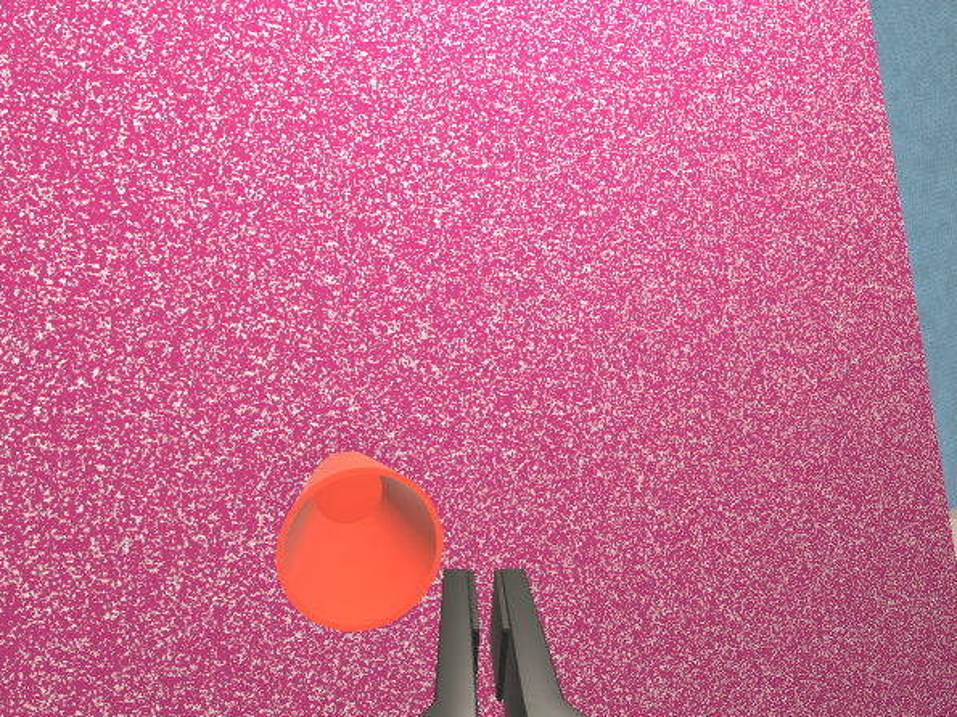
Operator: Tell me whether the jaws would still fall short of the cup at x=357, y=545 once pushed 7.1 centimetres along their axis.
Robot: yep
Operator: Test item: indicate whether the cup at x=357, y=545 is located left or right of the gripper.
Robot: left
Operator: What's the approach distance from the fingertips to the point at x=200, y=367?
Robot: ~7.8 inches
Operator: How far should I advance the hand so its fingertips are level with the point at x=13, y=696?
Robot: ~3.7 inches
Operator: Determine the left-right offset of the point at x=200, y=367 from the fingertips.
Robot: 6.3 inches left
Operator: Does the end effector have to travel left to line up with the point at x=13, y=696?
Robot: yep
